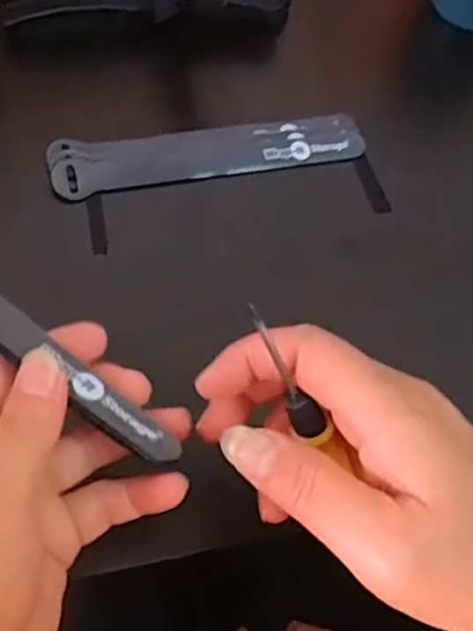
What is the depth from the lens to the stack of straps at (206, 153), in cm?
43.4
